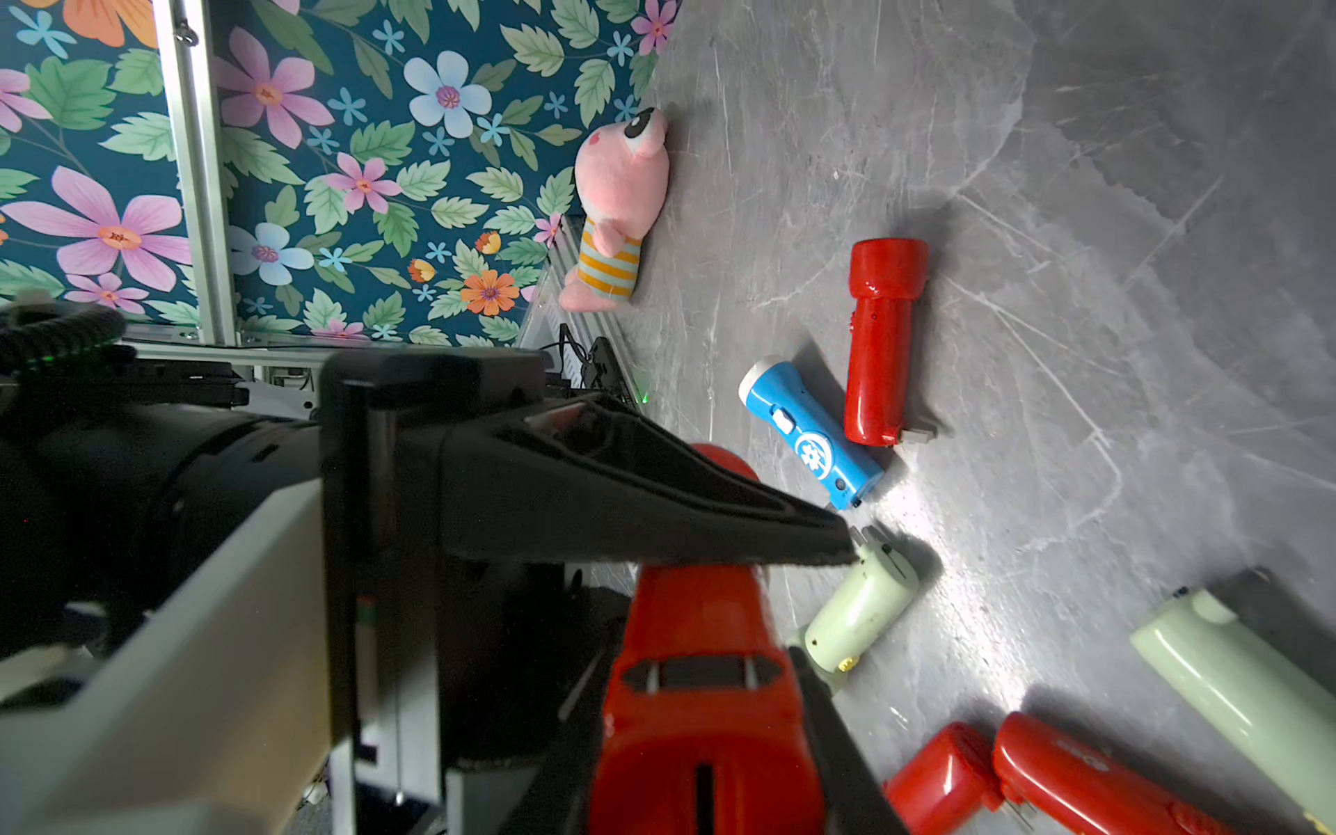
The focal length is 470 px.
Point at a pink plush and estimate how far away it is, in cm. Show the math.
Pixel: (623, 158)
Edges: (583, 206), (658, 215)
Apparent size = √((658 − 583)² + (215 − 206)²) = 76 px
True size ≈ 7.9 cm
Depth = focal length × true size ÷ apparent size = 470 × 7.9 ÷ 76 = 48.9 cm
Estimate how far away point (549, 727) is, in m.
0.10
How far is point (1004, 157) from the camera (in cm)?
26.6
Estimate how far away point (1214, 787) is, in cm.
20.6
